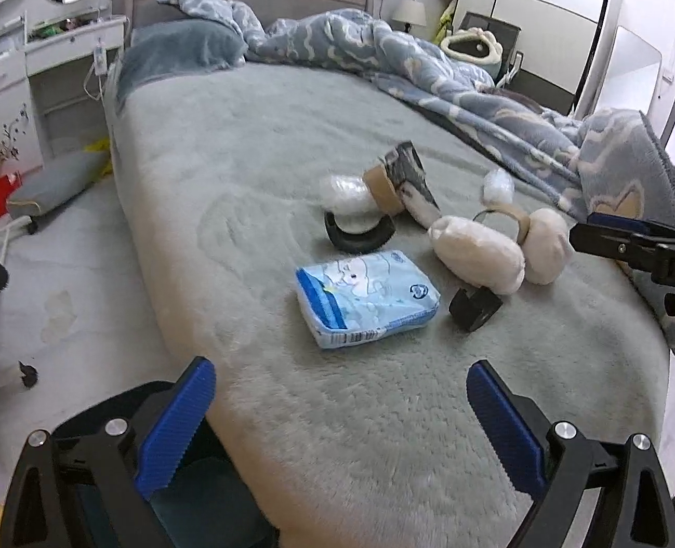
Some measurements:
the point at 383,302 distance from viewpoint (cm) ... 17.8
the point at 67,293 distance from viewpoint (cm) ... 63.2
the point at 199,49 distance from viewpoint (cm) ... 71.4
